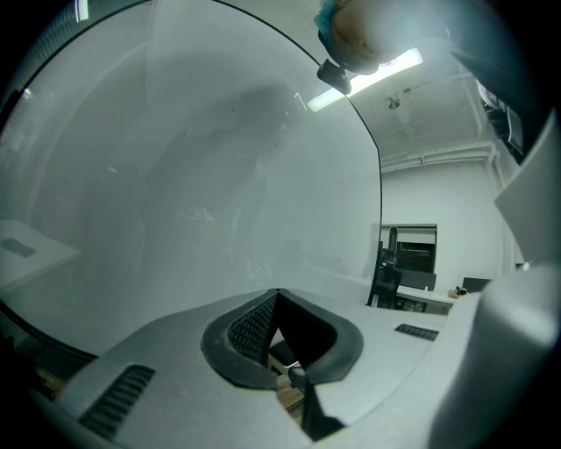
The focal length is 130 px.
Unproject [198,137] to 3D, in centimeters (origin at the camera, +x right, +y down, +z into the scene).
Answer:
(-8.4, -9.0, 10.9)

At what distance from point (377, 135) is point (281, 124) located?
2.53 m

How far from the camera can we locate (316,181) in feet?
0.72

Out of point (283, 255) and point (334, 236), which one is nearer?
point (283, 255)

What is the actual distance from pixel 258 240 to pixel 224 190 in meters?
0.07

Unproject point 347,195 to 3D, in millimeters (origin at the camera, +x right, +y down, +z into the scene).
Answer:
(161, -68, 295)

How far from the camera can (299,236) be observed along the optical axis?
0.19 m

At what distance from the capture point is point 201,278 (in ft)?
0.38

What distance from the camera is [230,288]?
132 millimetres

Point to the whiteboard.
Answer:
(175, 176)

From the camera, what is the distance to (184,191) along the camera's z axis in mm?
106

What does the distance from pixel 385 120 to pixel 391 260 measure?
6.509ft

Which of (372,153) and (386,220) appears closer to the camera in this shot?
(372,153)

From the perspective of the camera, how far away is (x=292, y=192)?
18.6cm

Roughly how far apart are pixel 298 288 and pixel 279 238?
9.0cm

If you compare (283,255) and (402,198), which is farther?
(402,198)

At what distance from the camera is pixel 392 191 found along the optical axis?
72.95 inches

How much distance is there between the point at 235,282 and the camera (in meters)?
0.14
